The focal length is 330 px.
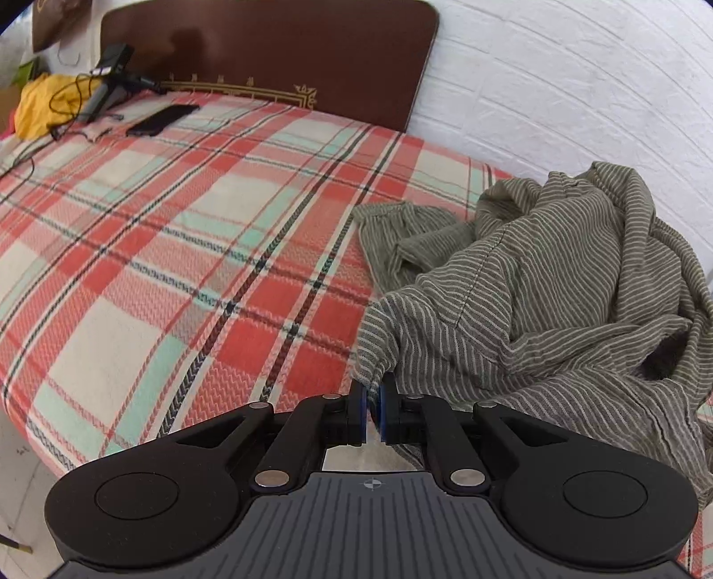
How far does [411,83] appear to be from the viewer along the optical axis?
0.451 metres

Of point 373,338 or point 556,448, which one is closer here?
point 556,448

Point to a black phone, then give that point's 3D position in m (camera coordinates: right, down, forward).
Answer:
[163,120], at (-0.341, -0.302, 0.407)

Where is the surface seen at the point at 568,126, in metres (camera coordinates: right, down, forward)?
(0.333, -0.299, 0.431)

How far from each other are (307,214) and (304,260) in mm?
65

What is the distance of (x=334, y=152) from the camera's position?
1.329ft

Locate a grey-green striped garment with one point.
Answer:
(543, 293)

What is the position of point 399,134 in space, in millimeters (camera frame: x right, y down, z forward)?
(45, -274, 489)

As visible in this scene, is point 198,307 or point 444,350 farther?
point 198,307

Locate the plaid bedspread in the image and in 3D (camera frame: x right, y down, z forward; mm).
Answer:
(156, 249), at (-186, -47, 243)

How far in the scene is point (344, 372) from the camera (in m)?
0.211

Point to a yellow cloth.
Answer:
(40, 106)

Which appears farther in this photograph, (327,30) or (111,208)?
(327,30)

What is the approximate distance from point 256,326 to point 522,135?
0.515m

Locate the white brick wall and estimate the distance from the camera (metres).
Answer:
(579, 80), 0.366 metres

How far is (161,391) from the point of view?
6.80 inches

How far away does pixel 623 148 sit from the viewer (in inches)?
16.24

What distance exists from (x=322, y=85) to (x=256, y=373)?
0.509 metres

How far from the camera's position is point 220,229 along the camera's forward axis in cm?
27.4

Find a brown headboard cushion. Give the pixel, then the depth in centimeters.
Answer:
(276, 48), 44.4 centimeters

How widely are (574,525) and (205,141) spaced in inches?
19.70

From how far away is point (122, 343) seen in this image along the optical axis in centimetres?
18.3

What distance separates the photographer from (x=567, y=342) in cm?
15.8
